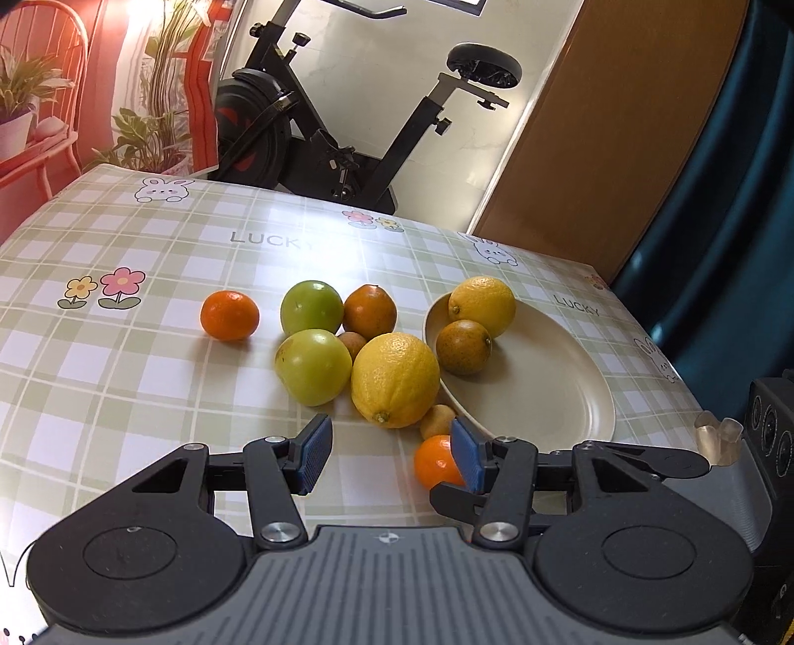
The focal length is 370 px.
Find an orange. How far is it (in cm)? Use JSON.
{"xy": [230, 314], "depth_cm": 22.9}
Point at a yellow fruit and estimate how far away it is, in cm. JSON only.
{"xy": [395, 379], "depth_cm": 20.7}
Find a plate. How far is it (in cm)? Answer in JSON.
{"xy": [541, 390], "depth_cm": 31.1}
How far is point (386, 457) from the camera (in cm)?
22.3
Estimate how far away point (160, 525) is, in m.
0.054
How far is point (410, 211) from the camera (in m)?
1.328
